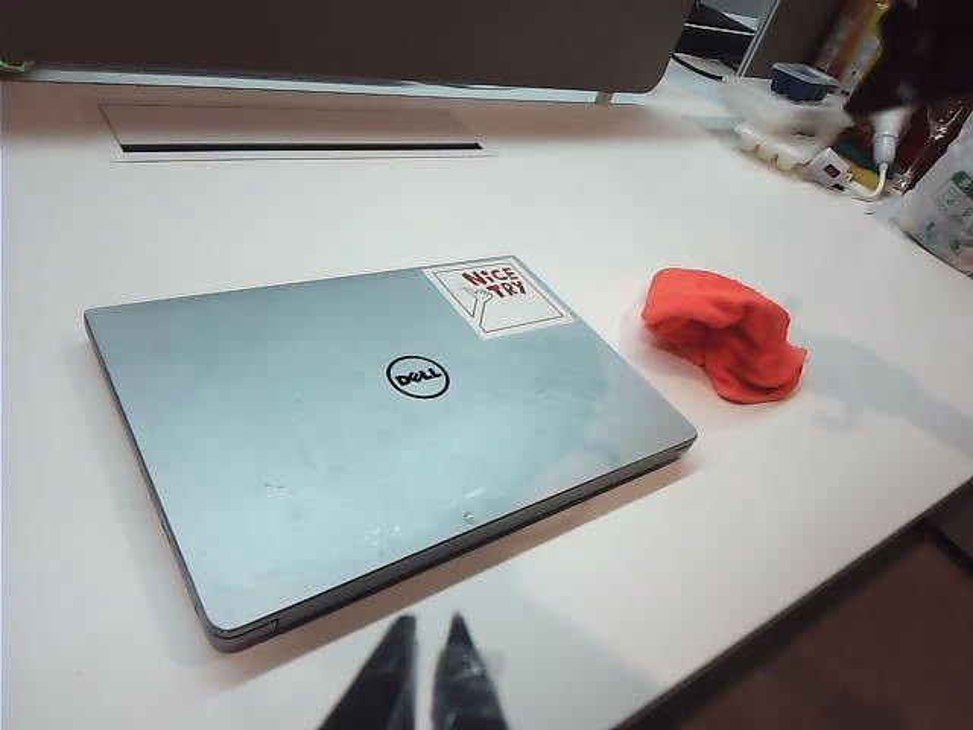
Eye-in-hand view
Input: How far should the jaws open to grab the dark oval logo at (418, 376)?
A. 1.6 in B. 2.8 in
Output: A
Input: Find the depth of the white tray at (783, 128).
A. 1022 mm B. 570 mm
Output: A
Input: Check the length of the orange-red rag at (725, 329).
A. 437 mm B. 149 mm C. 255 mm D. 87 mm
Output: B
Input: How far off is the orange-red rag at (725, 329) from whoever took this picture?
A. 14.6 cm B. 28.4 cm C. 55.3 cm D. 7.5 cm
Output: C
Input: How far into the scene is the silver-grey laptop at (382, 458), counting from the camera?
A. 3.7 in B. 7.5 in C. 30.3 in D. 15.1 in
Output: D
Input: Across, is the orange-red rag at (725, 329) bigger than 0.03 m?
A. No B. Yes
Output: B
